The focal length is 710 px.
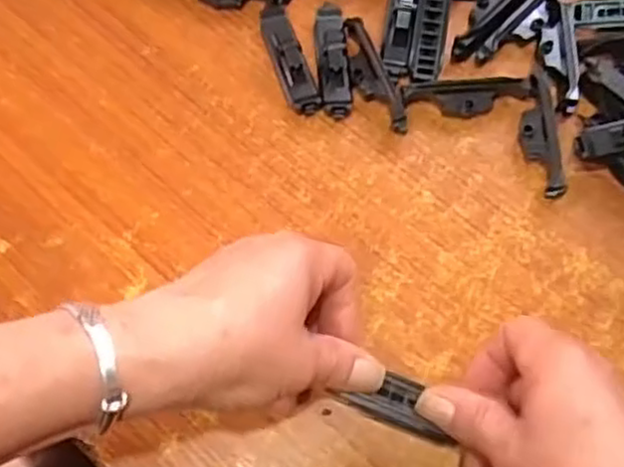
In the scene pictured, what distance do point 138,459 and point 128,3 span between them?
0.914ft

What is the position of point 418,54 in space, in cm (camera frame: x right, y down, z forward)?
(6.4, -10.8, 42.6)

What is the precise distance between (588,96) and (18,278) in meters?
0.341

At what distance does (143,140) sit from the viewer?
0.414 m

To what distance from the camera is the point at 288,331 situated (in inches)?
11.52

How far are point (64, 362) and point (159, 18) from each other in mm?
273

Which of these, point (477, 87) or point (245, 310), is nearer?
point (245, 310)

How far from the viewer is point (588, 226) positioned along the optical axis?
1.315ft

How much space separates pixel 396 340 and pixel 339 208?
81mm

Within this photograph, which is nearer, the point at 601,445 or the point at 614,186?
the point at 601,445

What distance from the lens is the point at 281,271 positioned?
29.9cm

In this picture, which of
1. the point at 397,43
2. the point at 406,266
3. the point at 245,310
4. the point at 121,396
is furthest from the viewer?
the point at 397,43

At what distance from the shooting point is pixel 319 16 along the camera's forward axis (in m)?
0.445

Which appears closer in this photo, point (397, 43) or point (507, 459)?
point (507, 459)

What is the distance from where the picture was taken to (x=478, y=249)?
39.5cm

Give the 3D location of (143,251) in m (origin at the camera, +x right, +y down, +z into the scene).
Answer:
(-0.093, 0.010, 0.390)

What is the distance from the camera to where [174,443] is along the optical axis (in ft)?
1.159

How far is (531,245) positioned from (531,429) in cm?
13.3

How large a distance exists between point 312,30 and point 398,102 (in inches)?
3.11

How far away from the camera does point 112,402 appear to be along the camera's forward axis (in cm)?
25.0

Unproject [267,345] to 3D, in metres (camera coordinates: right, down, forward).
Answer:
(-0.018, 0.044, 0.283)

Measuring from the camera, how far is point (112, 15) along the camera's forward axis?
0.445 metres

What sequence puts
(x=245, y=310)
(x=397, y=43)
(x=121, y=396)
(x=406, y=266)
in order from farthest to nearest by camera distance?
(x=397, y=43), (x=406, y=266), (x=245, y=310), (x=121, y=396)
